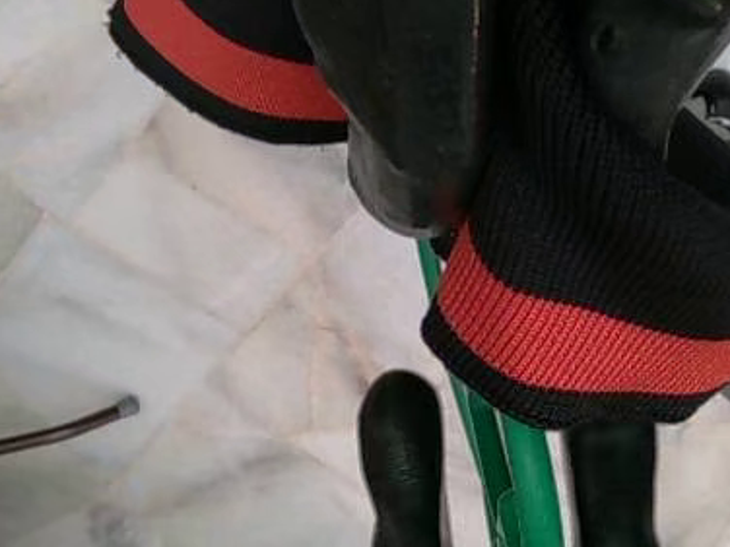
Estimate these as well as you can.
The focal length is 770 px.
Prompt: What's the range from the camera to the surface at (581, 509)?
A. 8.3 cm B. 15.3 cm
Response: B. 15.3 cm

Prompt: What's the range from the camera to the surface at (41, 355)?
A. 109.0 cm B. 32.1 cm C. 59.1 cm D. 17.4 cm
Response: A. 109.0 cm

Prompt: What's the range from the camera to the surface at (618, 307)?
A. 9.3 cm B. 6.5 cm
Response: B. 6.5 cm

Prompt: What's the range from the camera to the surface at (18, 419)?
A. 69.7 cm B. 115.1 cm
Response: B. 115.1 cm

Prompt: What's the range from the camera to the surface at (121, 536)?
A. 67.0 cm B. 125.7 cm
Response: B. 125.7 cm

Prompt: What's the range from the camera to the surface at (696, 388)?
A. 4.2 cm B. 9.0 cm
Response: B. 9.0 cm

